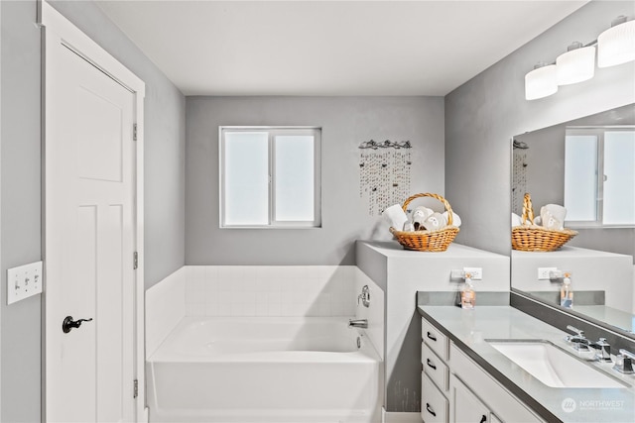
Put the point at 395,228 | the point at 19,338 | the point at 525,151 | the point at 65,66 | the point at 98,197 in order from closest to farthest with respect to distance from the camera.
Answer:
1. the point at 19,338
2. the point at 65,66
3. the point at 98,197
4. the point at 525,151
5. the point at 395,228

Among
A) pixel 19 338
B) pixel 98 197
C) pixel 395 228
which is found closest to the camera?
pixel 19 338

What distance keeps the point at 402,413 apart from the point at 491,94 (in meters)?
2.28

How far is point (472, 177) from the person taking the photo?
3.29 m

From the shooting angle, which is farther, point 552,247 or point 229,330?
point 229,330

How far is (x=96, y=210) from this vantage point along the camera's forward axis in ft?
6.82

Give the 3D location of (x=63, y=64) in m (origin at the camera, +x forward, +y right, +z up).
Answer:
(1.75, -1.06, 0.61)

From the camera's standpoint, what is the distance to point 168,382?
2.76 m

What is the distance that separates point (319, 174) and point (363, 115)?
667 millimetres

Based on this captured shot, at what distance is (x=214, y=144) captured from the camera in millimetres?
3764

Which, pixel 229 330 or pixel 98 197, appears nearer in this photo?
pixel 98 197

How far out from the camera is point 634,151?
1.70 m

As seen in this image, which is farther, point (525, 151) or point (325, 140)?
point (325, 140)

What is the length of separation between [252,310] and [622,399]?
9.52 ft

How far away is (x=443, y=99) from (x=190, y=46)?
2.29 m

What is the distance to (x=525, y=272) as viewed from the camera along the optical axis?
101 inches

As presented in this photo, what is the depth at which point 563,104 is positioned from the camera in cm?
222

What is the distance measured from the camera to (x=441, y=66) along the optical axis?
2.99m

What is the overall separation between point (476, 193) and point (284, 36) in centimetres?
186

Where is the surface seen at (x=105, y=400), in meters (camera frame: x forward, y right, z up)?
(2.22, -1.12, -1.00)

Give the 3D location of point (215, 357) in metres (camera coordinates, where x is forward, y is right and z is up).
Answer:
(2.78, -0.68, -0.97)

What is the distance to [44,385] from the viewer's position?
1595mm

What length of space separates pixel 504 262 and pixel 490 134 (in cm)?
92
